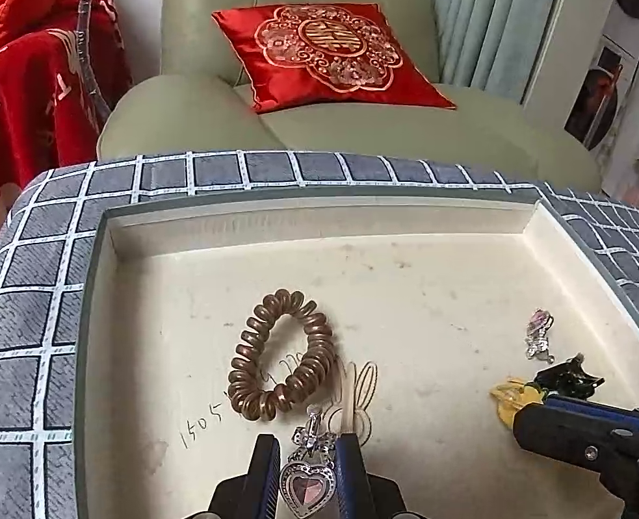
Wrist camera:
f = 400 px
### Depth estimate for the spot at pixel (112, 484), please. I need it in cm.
10.7

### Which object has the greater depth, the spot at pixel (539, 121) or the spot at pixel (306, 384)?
spot at pixel (539, 121)

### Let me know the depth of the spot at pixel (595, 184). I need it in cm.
70.6

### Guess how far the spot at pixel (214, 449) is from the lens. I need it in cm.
13.1

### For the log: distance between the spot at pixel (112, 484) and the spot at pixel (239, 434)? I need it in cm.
5.2

